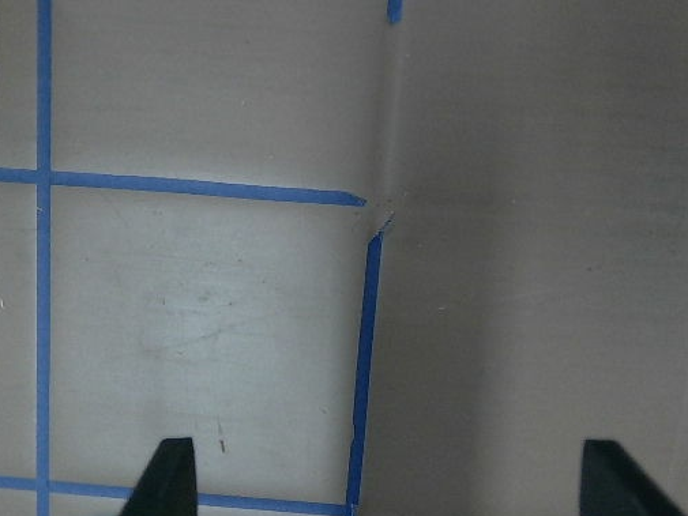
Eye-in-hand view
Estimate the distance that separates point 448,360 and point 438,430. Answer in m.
About 0.054 m
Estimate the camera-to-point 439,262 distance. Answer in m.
About 0.450 m
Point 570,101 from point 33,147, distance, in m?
About 0.371 m
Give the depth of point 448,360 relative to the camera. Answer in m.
About 0.461 m
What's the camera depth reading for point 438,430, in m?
About 0.469 m
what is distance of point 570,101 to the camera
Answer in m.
About 0.436 m
